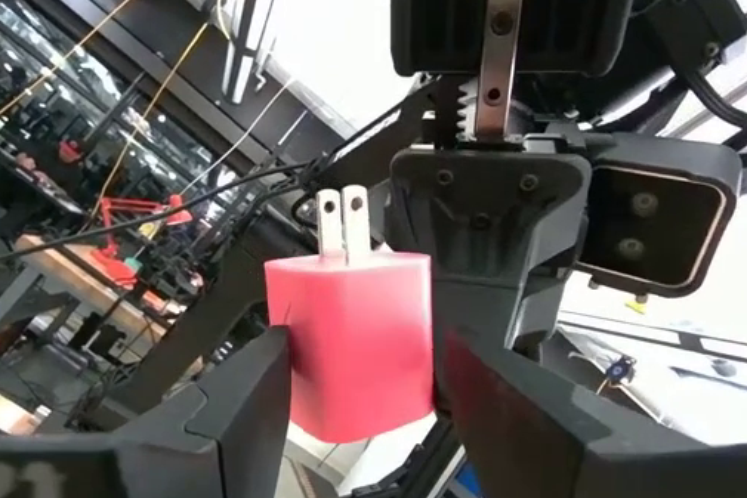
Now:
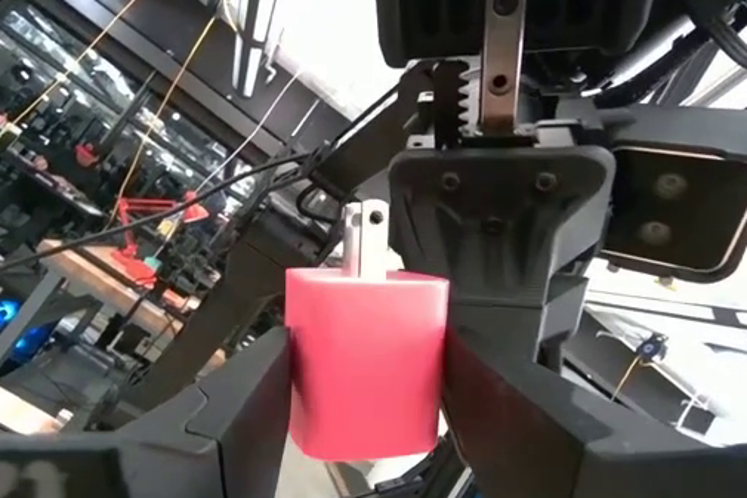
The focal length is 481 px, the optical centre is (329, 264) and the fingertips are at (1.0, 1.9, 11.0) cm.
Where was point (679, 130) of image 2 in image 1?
[654, 155]
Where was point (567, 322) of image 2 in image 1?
[544, 323]
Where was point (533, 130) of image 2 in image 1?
[521, 140]
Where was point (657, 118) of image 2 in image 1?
[635, 144]
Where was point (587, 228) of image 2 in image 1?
[565, 229]
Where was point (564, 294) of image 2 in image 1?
[541, 292]
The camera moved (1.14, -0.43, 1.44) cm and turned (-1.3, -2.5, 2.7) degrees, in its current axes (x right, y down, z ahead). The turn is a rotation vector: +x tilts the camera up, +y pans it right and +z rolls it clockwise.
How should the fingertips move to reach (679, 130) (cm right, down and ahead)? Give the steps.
Same point in image 1: (654, 155)
Lens distortion: small
Without the rotation = (654, 155) rotated by (1.3, 2.5, -2.7) degrees = (682, 124)
Parallax in y = 124 - 130 = -6 px, too small to triangulate
Depth ≈ 14.8 cm
Right of the camera ≈ 10.9 cm
Down from the camera ≈ -4.2 cm
Offset = (right, down, depth) - fingertips = (10.9, -4.2, 14.8) - (1.0, 1.9, 11.0) = (9.9, -6.1, 3.8) cm
Between the fingers? no
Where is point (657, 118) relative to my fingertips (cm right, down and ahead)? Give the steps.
Same point in image 1: (635, 144)
Lens distortion: small
Without the rotation = (635, 144) rotated by (1.3, 2.5, -2.7) degrees = (661, 113)
Parallax in y = 113 - 118 = -5 px, too small to triangulate
Depth ≈ 15.5 cm
Right of the camera ≈ 10.7 cm
Down from the camera ≈ -4.8 cm
Offset = (right, down, depth) - fingertips = (10.7, -4.8, 15.5) - (1.0, 1.9, 11.0) = (9.7, -6.7, 4.5) cm
Between the fingers? no
